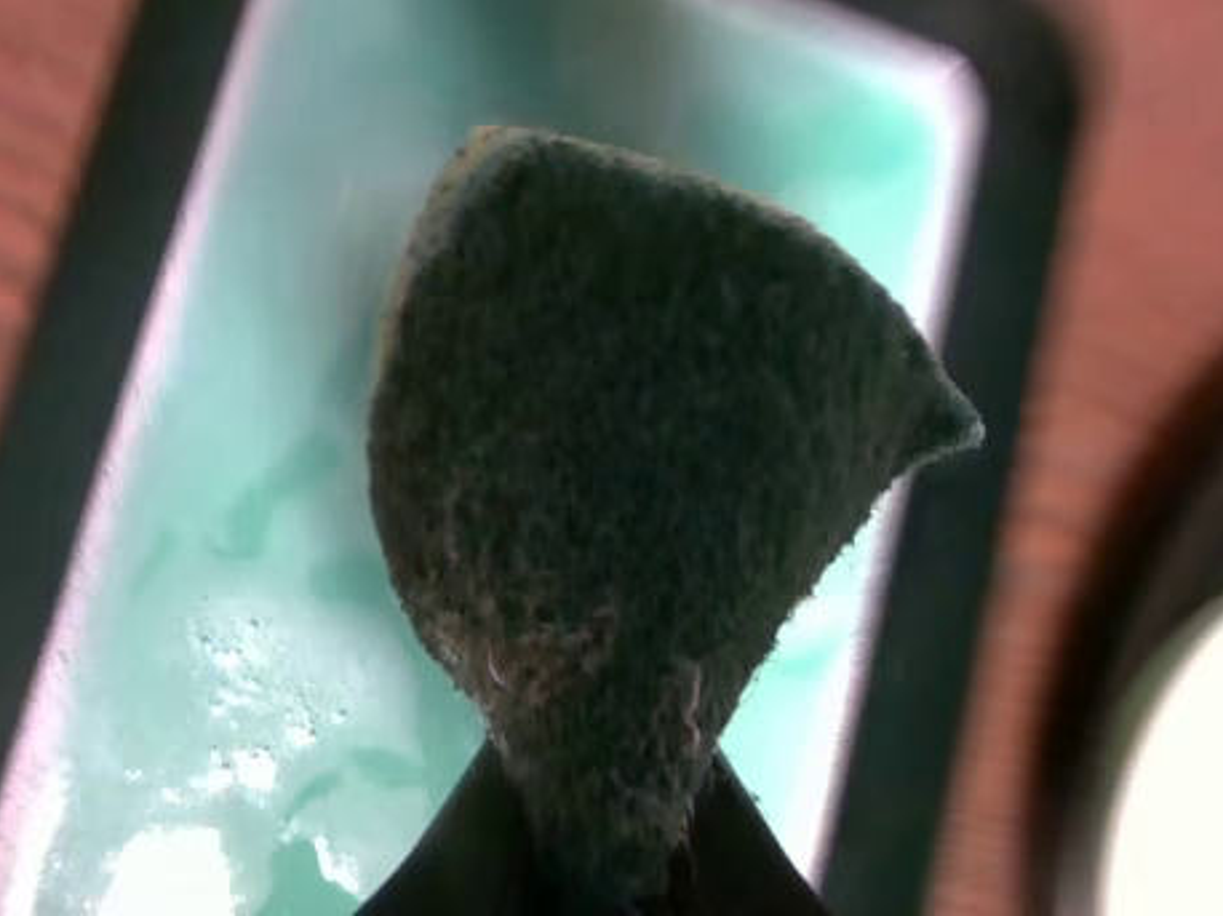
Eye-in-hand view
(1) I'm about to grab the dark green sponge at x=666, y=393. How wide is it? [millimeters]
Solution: ~43 millimeters
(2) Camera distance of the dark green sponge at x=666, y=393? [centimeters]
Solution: ~7.2 centimeters
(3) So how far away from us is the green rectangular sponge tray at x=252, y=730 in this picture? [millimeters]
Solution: ~177 millimeters
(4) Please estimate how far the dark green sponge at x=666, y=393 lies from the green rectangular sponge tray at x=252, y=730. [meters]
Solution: ~0.145 meters
